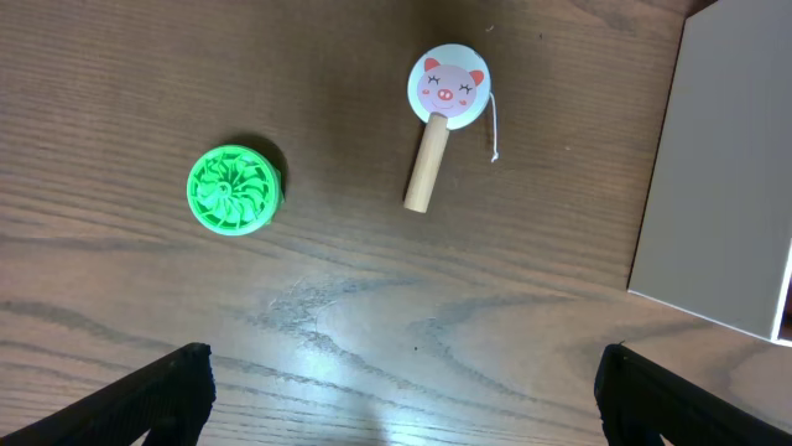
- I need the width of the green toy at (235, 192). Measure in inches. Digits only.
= 2.1
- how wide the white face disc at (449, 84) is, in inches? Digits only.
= 1.9
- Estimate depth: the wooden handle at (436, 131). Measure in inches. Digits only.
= 9.4
